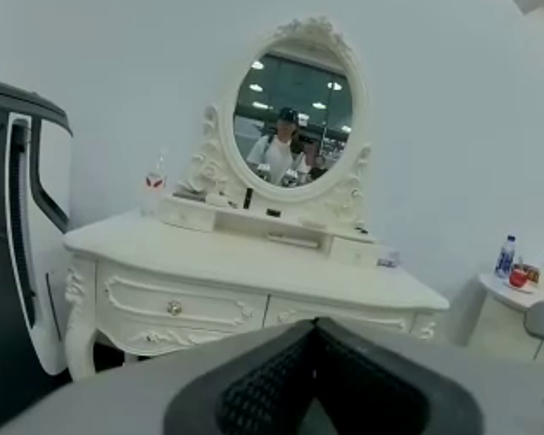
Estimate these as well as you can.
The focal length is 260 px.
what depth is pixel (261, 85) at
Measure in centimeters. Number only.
90.0
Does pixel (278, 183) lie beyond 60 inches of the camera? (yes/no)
No.
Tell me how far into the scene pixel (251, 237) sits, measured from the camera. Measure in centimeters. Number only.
89.7
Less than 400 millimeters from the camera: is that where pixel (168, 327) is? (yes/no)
No.
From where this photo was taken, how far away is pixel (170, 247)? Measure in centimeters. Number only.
64.9
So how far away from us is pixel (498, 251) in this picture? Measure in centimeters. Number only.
108.0
